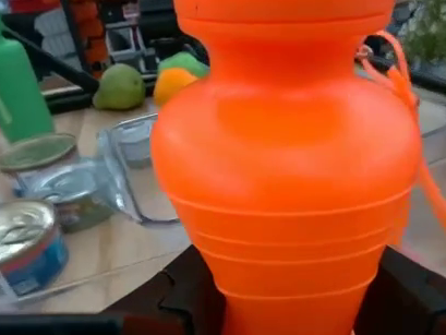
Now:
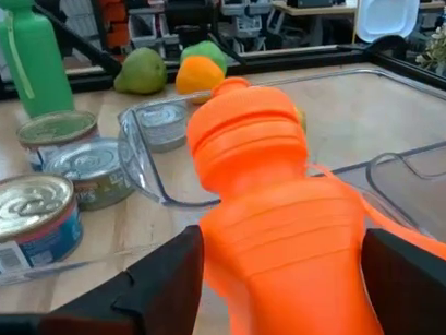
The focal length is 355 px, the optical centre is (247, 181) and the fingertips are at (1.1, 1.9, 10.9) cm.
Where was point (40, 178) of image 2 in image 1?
[21, 204]
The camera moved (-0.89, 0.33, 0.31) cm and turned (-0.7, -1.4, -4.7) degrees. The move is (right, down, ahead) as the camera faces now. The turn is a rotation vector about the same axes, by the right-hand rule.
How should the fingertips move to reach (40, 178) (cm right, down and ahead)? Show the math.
Match in image 1: (21, 204)
Lens distortion: small
Without the rotation = (21, 204) rotated by (0.7, 1.4, 4.7) degrees = (32, 181)
Shift in x = 32 - 40 = -8 px, too small to triangulate
Estimated depth ≈ 29.5 cm
Right of the camera = (x - centre x) * depth / focal length = (40 - 247) * 29.5 / 355 = -17.2 cm
Down from the camera = (y - centre y) * depth / focal length = (178 - 181) * 29.5 / 355 = -0.2 cm
From the fingertips = (right, down, depth) - fingertips = (-17.2, -0.2, 29.5) - (1.1, 1.9, 10.9) = (-18.3, -2.1, 18.6) cm
Would closing now pinch that exact spot? no
